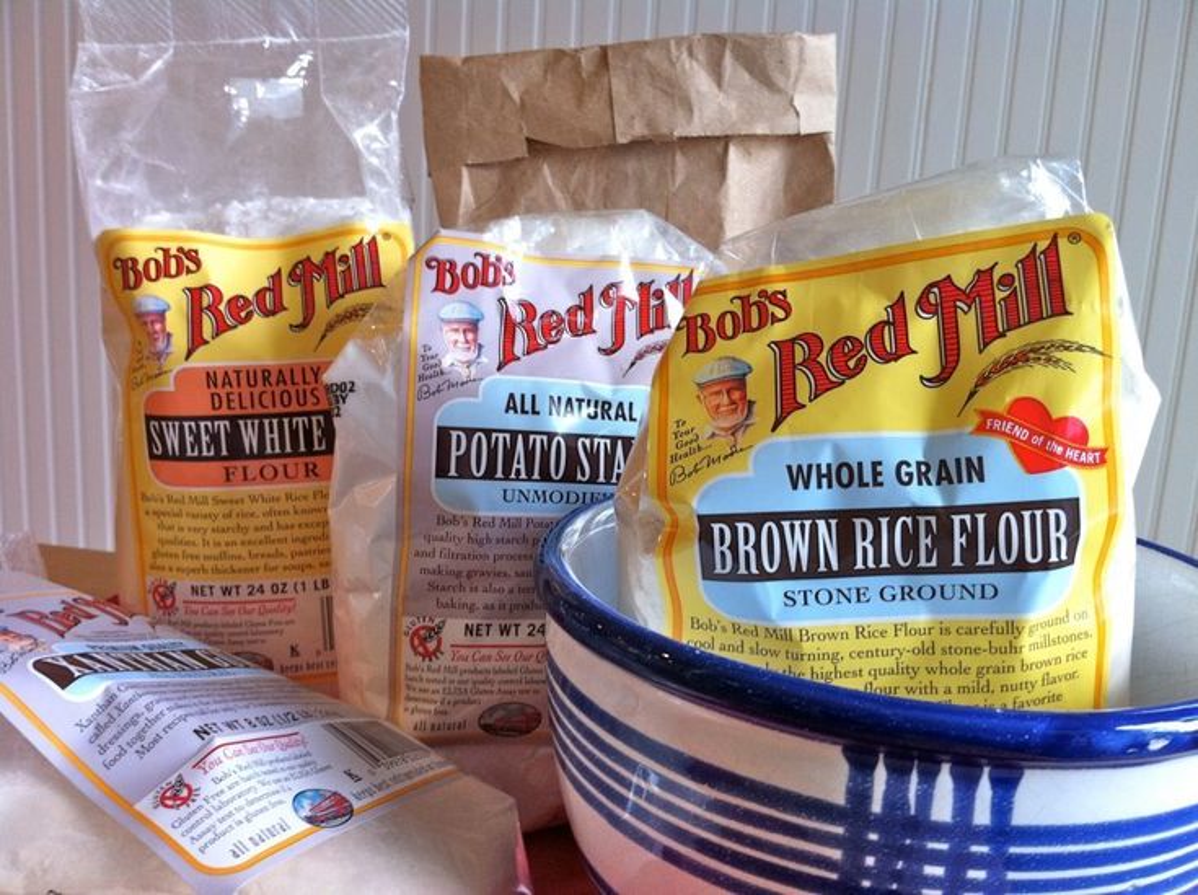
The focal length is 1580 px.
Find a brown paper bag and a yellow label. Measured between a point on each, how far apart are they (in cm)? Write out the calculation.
Brown paper bag: pixel (636, 129), depth ~ 68.1 cm
Yellow label: pixel (902, 465), depth ~ 46.8 cm
Difference across the image ~ 16.0 cm
Depth difference = 68.1 - 46.8 = 21.3 cm
Straight-line distance = sqrt(difference across the image**2 + depth difference**2) = sqrt(16.0**2 + 21.3**2) = 26.6 cm
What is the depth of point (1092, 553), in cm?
45.9
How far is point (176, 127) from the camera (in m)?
0.677
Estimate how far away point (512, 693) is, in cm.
57.8
